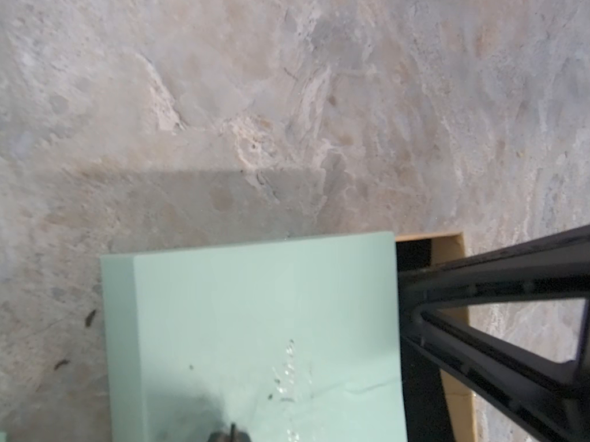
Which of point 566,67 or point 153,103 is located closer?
point 153,103

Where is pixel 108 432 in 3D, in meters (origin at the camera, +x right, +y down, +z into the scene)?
(-0.056, 0.060, 0.108)

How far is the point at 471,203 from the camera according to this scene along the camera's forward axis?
249 millimetres

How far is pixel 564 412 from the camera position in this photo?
12.8cm

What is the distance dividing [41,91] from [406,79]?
175 millimetres

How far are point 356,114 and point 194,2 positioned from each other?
87mm

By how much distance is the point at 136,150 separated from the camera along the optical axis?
119 millimetres

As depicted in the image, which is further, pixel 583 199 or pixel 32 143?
pixel 583 199

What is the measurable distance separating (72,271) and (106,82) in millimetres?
56

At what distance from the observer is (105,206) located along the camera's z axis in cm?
11.1

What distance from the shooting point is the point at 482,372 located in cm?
13.6

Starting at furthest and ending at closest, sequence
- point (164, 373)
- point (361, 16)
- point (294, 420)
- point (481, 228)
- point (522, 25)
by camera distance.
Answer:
point (522, 25) > point (481, 228) > point (361, 16) > point (294, 420) > point (164, 373)

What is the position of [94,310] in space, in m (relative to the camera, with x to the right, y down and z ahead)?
(-0.060, 0.025, 0.107)

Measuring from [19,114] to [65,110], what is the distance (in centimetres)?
1.2

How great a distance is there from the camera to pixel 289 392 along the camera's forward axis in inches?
4.31

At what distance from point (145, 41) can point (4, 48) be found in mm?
42

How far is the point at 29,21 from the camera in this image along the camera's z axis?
0.101m

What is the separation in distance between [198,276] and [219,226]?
0.152 ft

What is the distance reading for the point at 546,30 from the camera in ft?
1.087

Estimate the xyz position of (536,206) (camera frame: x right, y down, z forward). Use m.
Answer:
(0.164, -0.009, 0.305)

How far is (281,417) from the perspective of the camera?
0.107 m

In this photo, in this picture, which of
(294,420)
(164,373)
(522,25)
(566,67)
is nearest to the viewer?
(164,373)

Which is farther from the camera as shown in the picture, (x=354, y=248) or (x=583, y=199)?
(x=583, y=199)
